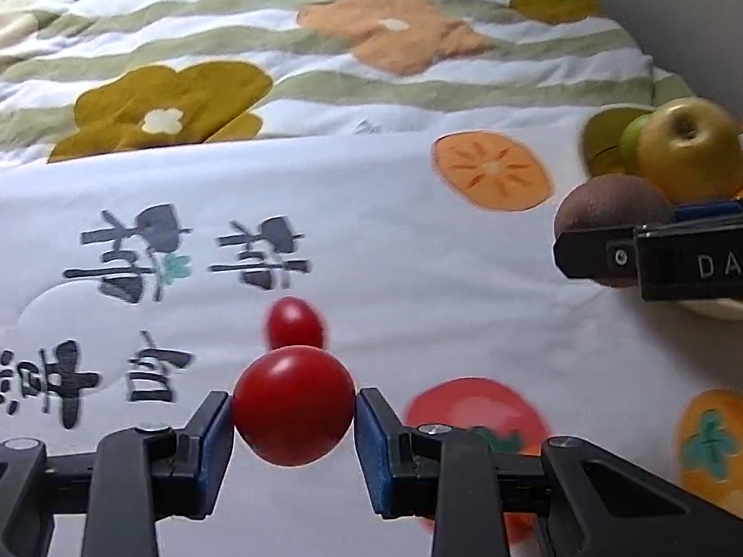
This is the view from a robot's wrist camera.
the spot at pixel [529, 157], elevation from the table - 0 centimeters
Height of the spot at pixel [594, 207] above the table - 10 centimeters
